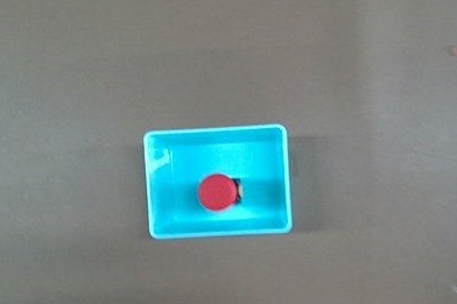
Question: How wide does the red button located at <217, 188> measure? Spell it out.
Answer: four centimetres

